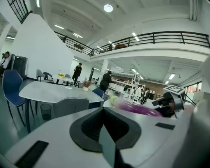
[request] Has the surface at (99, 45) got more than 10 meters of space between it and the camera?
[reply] no
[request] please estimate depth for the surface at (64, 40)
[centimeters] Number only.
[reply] 366.4
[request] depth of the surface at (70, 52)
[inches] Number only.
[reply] 114.8
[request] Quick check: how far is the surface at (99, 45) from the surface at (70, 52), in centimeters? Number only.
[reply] 545.3
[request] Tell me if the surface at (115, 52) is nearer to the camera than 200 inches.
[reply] yes
